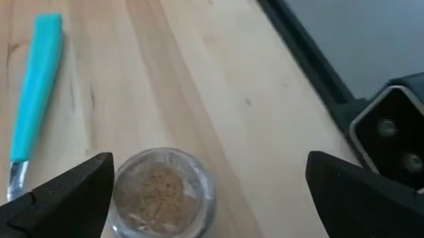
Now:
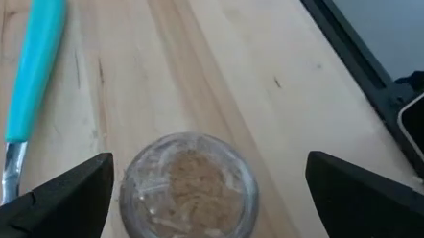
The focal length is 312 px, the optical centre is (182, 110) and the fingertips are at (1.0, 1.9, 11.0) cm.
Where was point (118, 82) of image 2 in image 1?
[108, 106]
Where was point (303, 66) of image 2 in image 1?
[272, 86]
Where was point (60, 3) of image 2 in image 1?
[57, 37]
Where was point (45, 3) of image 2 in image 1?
[44, 38]
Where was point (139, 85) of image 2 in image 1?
[126, 108]
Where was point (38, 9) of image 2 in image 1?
[38, 43]
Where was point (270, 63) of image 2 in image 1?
[242, 84]
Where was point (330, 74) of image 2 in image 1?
[296, 92]
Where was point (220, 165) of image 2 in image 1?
[182, 176]
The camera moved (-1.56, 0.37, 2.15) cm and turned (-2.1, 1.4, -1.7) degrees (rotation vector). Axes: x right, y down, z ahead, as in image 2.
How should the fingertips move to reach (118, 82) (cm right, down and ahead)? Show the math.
In image 1: (108, 106)
Lens distortion: small
With the camera's turn undone = (108, 106) rotated by (2.1, -1.4, 1.7) degrees = (100, 92)
Shift in x = 100 - 118 = -18 px
Pixels from centre = 100 - 182 = -82 px
Depth = (focal length × move right - pixels from centre × move ahead) / shift = (312 × (-1.56) - (-82) × 2.15) / (-18) = (-486.72 - (-176.3)) / (-18) = -310.42 / (-18) = 17.2 cm
Right of the camera = (x - centre x) × depth / focal length = (118 - 182) × 17.2 / 312 = -3.5 cm
Down from the camera = (y - centre y) × depth / focal length = (82 - 110) × 17.2 / 312 = -1.5 cm
Offset = (right, down, depth) - fingertips = (-3.5, -1.5, 17.2) - (1.0, 1.9, 11.0) = (-4.5, -3.4, 6.2) cm
Would closing now pinch that exact spot? no
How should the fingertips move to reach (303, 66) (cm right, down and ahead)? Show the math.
In image 1: (272, 86)
Lens distortion: small
With the camera's turn undone = (272, 86) rotated by (2.1, -1.4, 1.7) degrees = (265, 77)
Shift in x = 265 - 303 = -38 px
Pixels from centre = 265 - 182 = 83 px
Depth = (focal length × move right - pixels from centre × move ahead) / shift = (312 × (-1.56) - 83 × 2.15) / (-38) = (-486.72 - 178.45) / (-38) = -665.17 / (-38) = 17.5 cm
Right of the camera = (x - centre x) × depth / focal length = (303 - 182) × 17.5 / 312 = 6.8 cm
Down from the camera = (y - centre y) × depth / focal length = (66 - 110) × 17.5 / 312 = -2.5 cm
Offset = (right, down, depth) - fingertips = (6.8, -2.5, 17.5) - (1.0, 1.9, 11.0) = (5.8, -4.4, 6.5) cm
Would closing now pinch that exact spot? no
